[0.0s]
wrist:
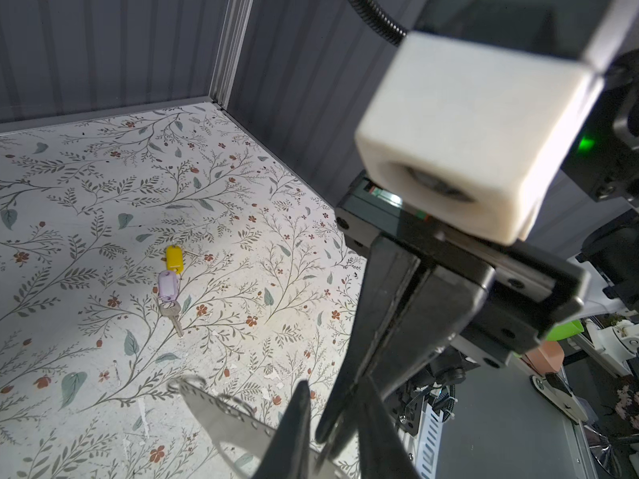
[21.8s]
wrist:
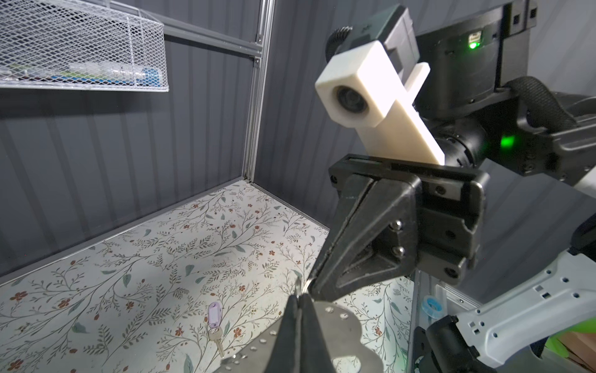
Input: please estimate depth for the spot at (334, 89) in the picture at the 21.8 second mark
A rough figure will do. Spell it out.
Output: One hundred seven millimetres.
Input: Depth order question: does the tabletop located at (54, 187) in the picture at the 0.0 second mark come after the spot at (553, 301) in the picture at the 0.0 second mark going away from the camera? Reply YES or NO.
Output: YES.
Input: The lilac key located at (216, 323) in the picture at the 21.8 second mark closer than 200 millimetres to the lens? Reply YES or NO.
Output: NO.
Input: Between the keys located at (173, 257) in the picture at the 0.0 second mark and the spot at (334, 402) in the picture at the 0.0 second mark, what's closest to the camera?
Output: The spot at (334, 402) in the picture at the 0.0 second mark.
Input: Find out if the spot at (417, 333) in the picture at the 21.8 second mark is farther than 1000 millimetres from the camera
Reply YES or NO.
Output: NO.
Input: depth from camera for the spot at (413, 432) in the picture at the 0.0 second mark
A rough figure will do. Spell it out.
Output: Four hundred fifty-one millimetres.
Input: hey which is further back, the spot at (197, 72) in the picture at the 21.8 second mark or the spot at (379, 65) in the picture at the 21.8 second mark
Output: The spot at (197, 72) in the picture at the 21.8 second mark.
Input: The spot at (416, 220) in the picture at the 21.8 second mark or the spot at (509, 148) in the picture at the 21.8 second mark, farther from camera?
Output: The spot at (509, 148) in the picture at the 21.8 second mark.
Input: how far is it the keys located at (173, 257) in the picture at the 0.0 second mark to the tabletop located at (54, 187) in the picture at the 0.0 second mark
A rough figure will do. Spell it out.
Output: One hundred ninety-three millimetres.
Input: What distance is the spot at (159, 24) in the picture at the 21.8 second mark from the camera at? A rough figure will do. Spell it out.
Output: Three hundred seventy-five millimetres.
